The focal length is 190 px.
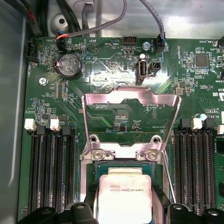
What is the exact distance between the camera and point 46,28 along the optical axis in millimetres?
193

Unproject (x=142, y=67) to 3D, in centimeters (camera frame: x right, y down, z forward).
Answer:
(2.7, -3.9, 15.9)

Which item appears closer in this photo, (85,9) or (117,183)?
(117,183)

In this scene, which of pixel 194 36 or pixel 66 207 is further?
pixel 194 36

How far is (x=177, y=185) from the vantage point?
15.6 cm

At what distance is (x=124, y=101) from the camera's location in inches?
6.58

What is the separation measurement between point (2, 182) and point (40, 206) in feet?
0.124

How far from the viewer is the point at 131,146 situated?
0.155 meters

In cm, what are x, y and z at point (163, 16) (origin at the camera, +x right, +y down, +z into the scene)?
(5.4, -9.9, 19.3)

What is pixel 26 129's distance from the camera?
0.148m

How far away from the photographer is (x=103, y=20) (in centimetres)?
19.3

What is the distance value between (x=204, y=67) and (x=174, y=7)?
7.5 cm

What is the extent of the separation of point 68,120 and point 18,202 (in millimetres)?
82

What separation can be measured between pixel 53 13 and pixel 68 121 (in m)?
0.119

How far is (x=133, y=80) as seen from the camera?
170 millimetres

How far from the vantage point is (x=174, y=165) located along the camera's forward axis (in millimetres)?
158

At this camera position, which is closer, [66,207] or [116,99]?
[116,99]
